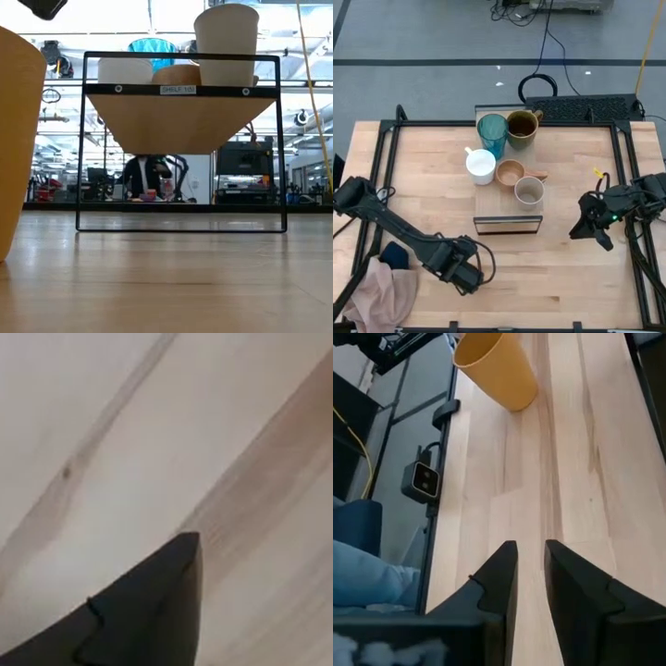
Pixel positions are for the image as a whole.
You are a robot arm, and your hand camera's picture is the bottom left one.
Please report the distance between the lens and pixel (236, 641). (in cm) 23.2 centimeters
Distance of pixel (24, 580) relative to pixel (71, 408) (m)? 0.076 meters
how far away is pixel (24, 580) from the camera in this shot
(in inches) 9.3 inches
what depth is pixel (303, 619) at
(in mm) 223 millimeters
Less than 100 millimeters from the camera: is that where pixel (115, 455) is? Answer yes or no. no
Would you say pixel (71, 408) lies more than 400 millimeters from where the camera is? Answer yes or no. no
